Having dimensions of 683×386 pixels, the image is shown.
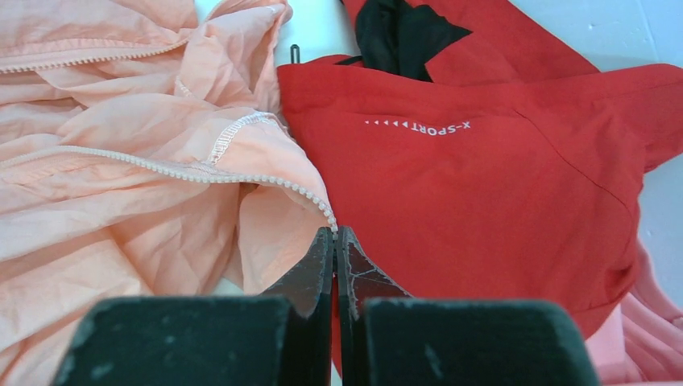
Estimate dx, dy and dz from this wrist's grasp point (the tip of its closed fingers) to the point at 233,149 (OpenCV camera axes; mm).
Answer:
(-50, -38, 21)

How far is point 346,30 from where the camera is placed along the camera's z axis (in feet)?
1.419

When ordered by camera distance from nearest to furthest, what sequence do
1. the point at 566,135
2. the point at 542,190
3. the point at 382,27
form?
the point at 542,190
the point at 566,135
the point at 382,27

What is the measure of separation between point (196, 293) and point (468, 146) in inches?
9.71

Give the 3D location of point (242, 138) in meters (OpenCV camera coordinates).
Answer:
(-0.048, -0.027, 0.171)

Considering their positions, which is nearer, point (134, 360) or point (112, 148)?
point (134, 360)

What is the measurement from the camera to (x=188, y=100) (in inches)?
9.70

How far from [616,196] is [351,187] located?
8.08 inches

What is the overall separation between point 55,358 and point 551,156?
1.207ft

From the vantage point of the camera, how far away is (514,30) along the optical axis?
0.379 metres

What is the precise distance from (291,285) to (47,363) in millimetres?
187

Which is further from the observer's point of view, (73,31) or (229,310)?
(73,31)

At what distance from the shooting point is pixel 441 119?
0.322m

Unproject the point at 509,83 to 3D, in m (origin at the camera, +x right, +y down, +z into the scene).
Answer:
(0.162, -0.106, 0.330)

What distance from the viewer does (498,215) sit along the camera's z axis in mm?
272

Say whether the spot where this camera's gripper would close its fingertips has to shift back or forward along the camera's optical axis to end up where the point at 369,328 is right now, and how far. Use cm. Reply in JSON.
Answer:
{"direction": "back", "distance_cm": 11.6}

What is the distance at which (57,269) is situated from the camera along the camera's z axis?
187mm

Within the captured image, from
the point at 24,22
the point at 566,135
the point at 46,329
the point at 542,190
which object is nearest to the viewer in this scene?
the point at 46,329

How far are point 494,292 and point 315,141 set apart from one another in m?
0.181

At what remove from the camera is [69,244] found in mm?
193

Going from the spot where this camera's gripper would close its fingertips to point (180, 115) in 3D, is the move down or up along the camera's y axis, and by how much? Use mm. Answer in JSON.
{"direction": "up", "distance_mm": 71}

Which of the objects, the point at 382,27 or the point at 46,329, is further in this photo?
the point at 382,27

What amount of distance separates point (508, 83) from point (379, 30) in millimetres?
145

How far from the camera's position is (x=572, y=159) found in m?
0.290

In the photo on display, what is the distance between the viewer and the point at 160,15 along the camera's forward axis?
284mm

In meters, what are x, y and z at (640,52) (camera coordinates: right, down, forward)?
(0.288, -0.136, 0.331)

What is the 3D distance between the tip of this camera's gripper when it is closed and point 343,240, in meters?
0.027
